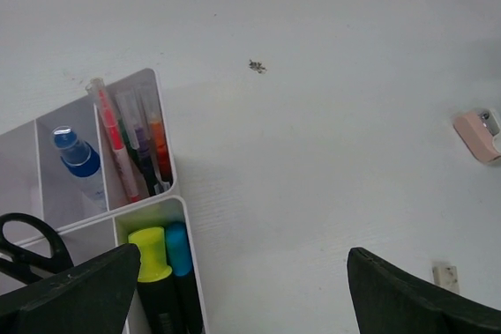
In image coordinates, the gripper lies on the following side of the scissors near x=17, y=269: right.
Sliding the white divided box near x=21, y=189 over to the scissors near x=17, y=269 would move it in the image in this vertical direction: down.
Camera depth of the white divided box near x=21, y=189 relative to the scissors near x=17, y=269: farther.
To align with the gripper, the white divided box near x=21, y=189 must be shifted in the image frame to the right.
